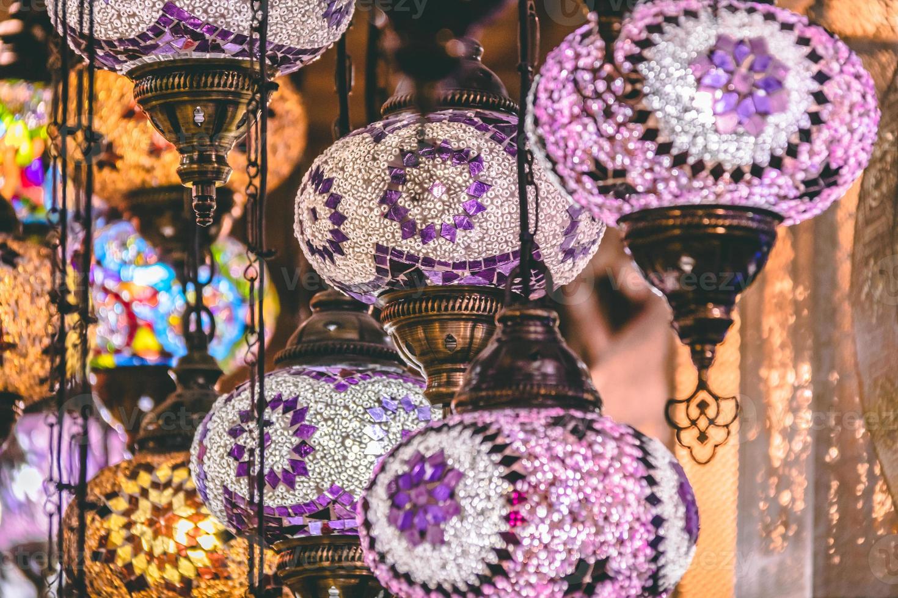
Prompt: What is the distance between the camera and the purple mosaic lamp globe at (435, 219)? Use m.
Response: Roughly 1.380 metres.

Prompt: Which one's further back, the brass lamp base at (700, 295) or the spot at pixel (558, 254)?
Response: The spot at pixel (558, 254).

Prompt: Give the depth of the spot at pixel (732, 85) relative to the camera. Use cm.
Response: Roughly 115.8 centimetres.

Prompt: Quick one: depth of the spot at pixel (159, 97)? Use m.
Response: Roughly 1.419 metres.

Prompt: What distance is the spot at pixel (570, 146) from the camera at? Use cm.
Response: Roughly 118.9 centimetres.

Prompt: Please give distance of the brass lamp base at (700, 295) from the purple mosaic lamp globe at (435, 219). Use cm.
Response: Roughly 20.9 centimetres.

